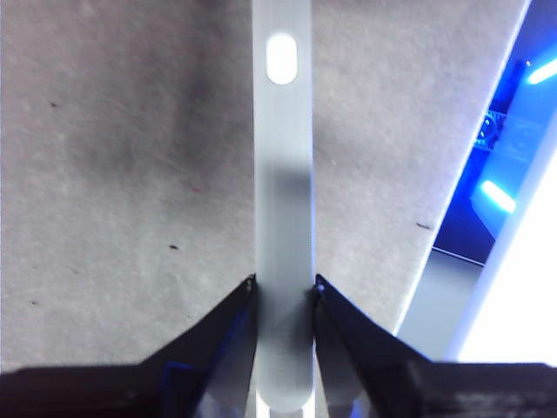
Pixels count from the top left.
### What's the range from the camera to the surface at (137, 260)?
268 mm or so.

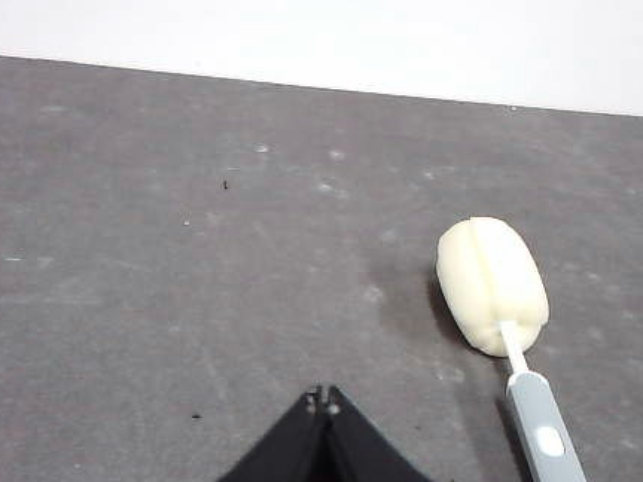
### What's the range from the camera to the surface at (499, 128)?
696 mm or so.

